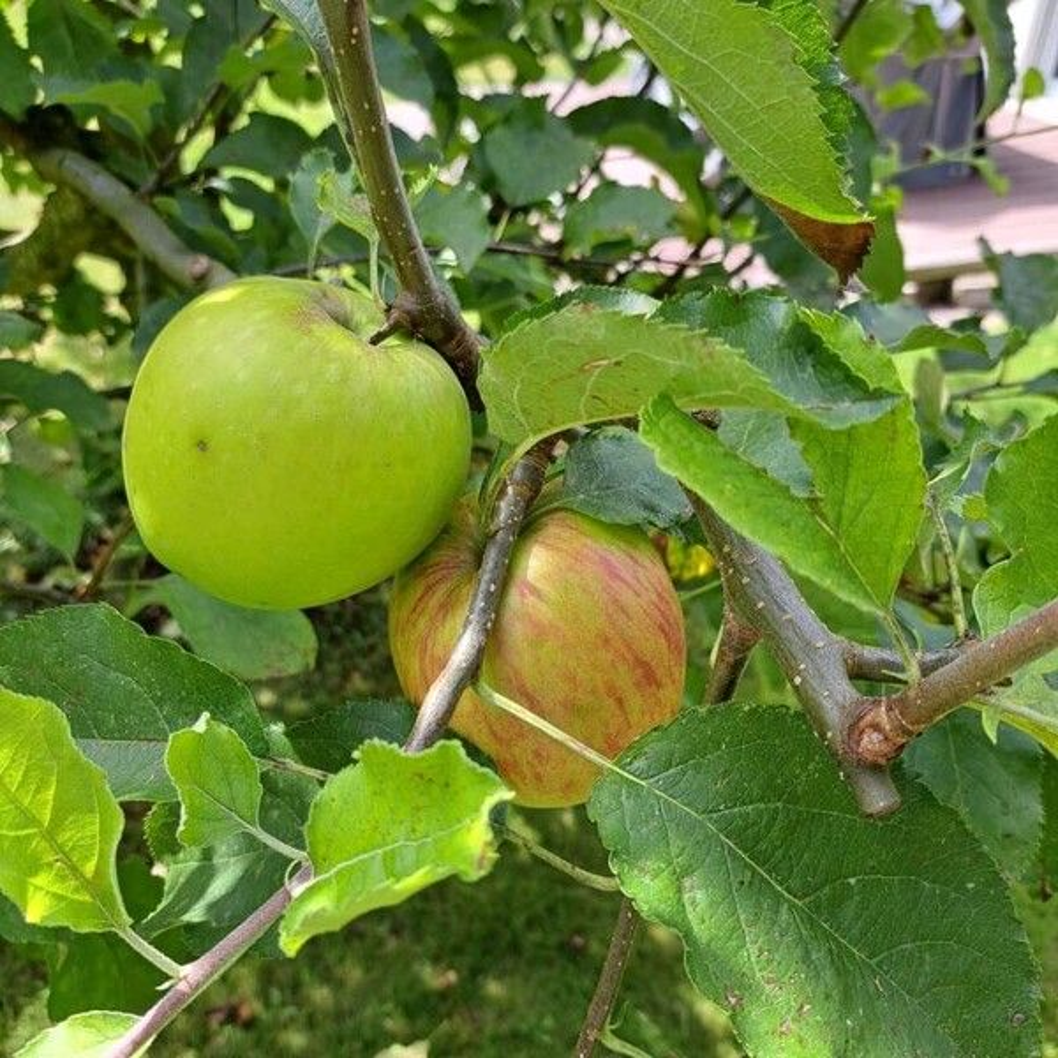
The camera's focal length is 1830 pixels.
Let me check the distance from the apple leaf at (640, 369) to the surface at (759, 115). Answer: About 58 mm apart.
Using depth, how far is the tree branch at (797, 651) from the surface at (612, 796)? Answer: It's about 52 mm.
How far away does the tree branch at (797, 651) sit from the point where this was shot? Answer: The tree branch at (797, 651) sits about 397 mm away.
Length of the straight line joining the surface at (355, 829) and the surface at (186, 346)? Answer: About 165 mm.
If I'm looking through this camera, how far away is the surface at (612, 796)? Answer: It's 404 mm away.
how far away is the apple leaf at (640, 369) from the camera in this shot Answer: It's roughly 360 mm from the lens.
